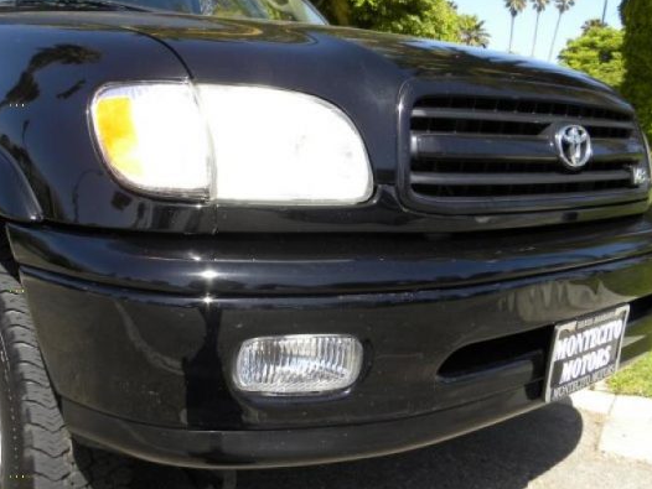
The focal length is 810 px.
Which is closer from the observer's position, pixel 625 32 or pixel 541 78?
pixel 541 78

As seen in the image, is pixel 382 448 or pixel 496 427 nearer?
pixel 382 448

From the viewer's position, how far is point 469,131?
1.97 meters

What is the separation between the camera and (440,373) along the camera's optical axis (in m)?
1.84

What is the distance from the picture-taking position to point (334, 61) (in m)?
1.84

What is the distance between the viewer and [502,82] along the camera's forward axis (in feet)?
6.75

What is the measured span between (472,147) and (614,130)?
77 centimetres

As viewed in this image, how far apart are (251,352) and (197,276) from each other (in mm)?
186

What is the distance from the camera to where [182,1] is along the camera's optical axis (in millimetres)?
2836

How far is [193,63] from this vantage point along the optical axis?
5.51ft

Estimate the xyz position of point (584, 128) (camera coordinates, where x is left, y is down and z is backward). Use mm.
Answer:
(-703, -319, -2272)

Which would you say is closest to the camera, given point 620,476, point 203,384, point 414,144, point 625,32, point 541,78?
point 203,384

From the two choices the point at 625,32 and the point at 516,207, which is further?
the point at 625,32

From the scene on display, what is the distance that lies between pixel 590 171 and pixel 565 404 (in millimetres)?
1427

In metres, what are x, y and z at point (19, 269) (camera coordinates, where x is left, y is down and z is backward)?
(0.68, 0.06, -1.75)

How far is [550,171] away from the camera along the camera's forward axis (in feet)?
7.05

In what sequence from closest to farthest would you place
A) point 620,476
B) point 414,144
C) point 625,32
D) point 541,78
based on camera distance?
point 414,144
point 541,78
point 620,476
point 625,32

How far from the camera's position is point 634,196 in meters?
2.53

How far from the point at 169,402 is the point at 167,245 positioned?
1.01 feet

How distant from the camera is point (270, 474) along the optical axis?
2.61m

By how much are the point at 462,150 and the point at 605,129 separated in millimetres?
726

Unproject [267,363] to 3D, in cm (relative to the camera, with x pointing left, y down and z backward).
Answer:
(12, 24, -160)

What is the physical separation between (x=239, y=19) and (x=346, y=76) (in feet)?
2.84
